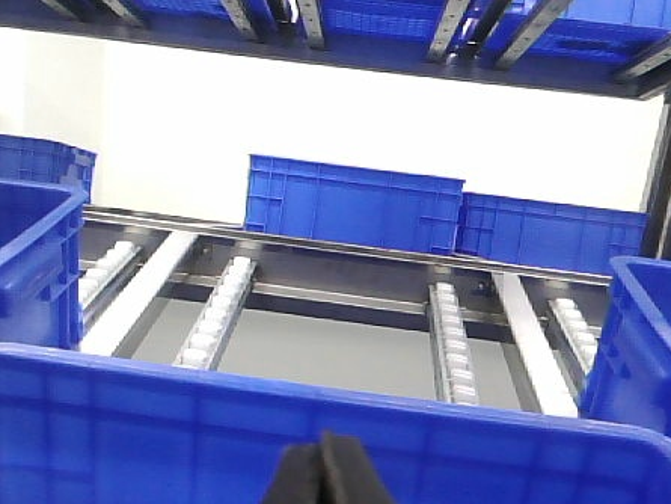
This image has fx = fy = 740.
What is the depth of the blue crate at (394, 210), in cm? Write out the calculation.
True size ≈ 36.2 cm
Opposite edges: (249, 192), (456, 218)
Apparent size = √((456 − 249)² + (218 − 192)²) = 209 px
Depth = focal length × true size ÷ apparent size = 740 × 36.2 ÷ 209 = 128.2 cm
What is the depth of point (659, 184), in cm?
157.4
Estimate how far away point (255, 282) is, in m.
1.03
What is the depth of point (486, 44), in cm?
154.3
